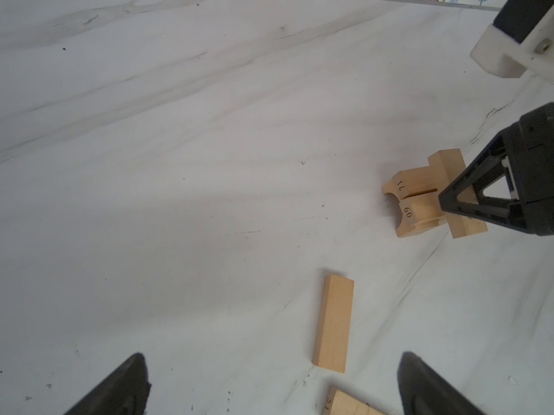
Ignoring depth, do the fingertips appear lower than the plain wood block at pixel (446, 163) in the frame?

yes

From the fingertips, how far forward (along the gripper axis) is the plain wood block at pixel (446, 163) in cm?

17

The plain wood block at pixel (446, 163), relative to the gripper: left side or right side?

right

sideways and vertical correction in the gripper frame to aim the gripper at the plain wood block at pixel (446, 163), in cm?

16 right, 3 up

